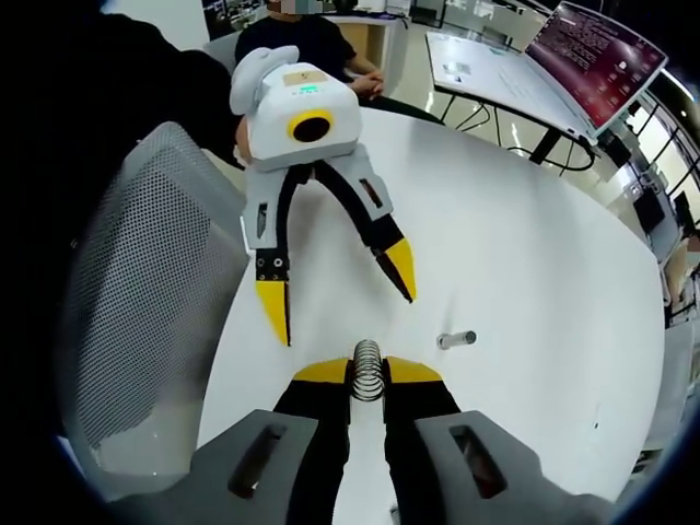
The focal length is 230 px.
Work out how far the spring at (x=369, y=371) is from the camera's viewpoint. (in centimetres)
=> Depth: 10.7 cm.
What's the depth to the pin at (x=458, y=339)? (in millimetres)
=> Maybe 173 mm.
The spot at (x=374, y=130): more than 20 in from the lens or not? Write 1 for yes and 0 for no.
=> 0
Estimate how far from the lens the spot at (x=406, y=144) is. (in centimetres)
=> I'd estimate 32.9 cm.
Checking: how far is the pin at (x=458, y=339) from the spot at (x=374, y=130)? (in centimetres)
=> roughly 33.0 cm
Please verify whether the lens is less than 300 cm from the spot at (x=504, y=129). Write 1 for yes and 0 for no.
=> 1
